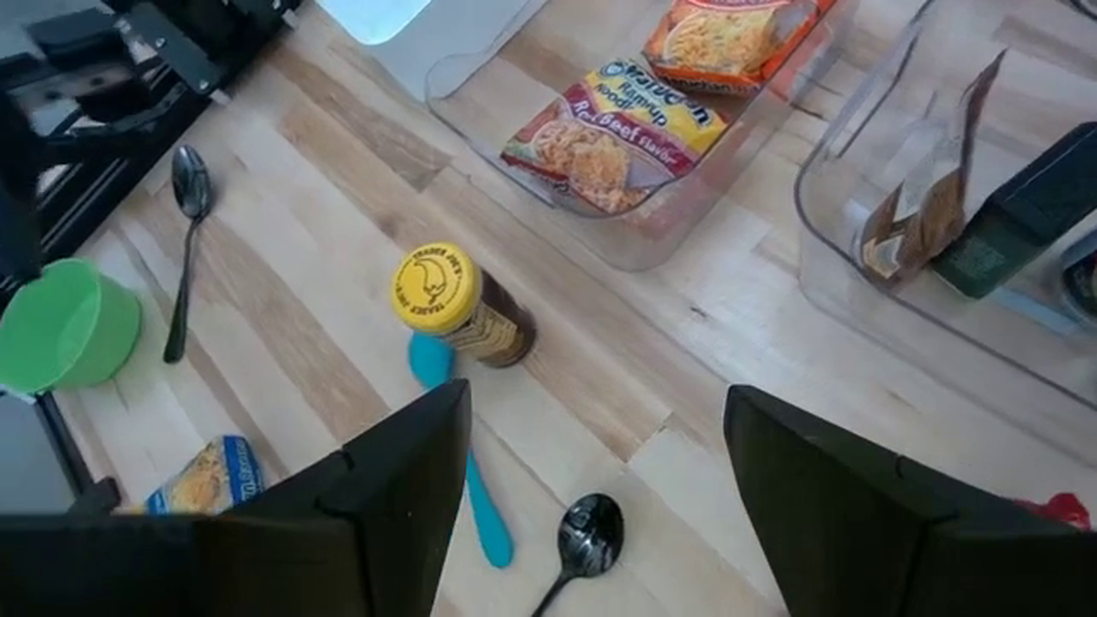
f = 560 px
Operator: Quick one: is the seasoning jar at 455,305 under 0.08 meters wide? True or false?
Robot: True.
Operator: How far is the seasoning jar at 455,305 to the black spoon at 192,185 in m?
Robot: 0.382
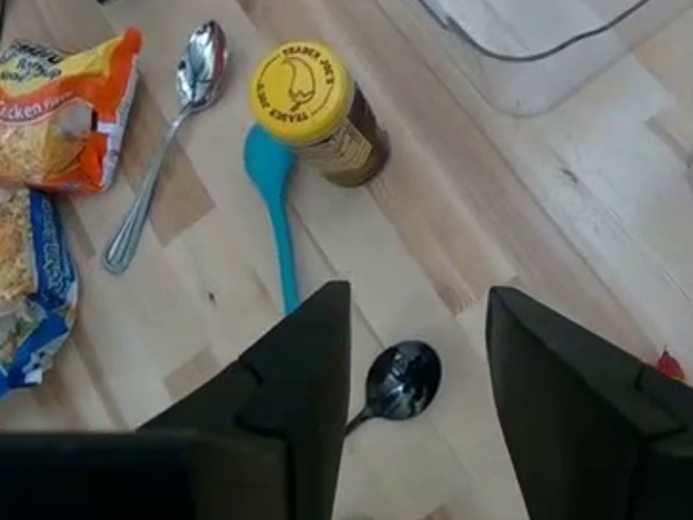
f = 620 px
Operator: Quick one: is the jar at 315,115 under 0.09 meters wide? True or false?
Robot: True.
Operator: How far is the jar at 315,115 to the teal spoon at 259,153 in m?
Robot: 0.119
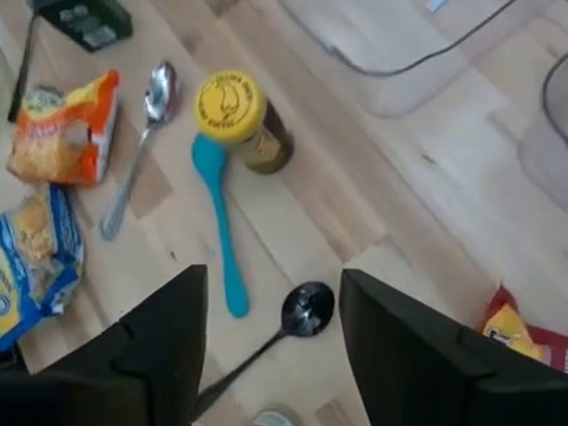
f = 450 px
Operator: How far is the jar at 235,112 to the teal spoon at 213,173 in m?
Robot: 0.110
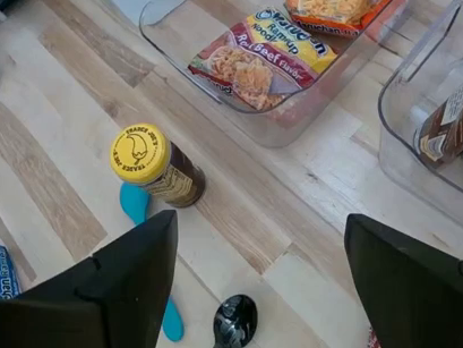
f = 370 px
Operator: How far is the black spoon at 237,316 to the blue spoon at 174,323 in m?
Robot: 0.067
